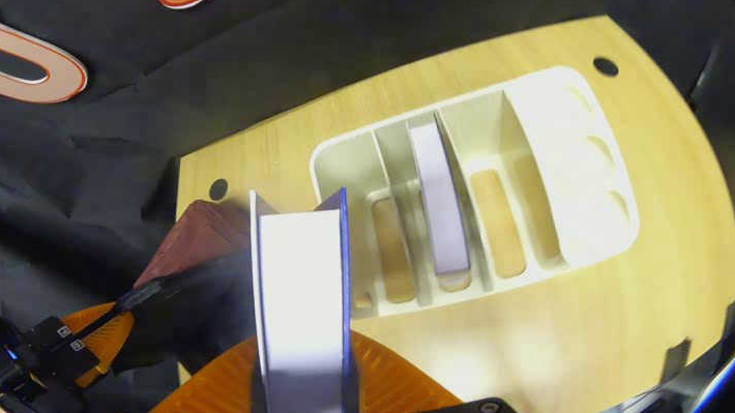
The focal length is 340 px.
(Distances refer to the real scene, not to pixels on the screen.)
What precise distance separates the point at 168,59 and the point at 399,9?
33.3 centimetres

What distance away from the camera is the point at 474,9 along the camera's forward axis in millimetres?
413

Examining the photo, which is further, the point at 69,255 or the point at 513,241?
the point at 69,255

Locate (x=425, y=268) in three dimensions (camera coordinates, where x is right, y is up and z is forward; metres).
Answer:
(0.091, -0.105, 0.492)

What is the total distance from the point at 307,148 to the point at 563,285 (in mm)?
530

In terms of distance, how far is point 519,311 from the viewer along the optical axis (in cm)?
43.1

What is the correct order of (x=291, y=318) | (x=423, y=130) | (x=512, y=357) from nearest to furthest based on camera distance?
(x=291, y=318) < (x=423, y=130) < (x=512, y=357)

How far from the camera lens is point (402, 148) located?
1.395 ft

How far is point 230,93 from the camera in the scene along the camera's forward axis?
0.514m

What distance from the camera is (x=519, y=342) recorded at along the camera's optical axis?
1.370 feet

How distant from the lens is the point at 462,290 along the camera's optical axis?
469mm

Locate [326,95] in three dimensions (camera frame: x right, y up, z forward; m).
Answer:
(-0.078, 0.262, 0.657)

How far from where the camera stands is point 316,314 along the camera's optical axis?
0.348 ft

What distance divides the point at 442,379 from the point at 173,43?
2.172 feet

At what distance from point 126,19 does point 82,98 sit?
220 millimetres

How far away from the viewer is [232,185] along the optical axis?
0.664 metres

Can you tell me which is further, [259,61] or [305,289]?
[259,61]

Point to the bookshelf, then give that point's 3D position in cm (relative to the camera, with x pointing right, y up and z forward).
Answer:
[559, 167], at (21.3, 4.4, 31.9)
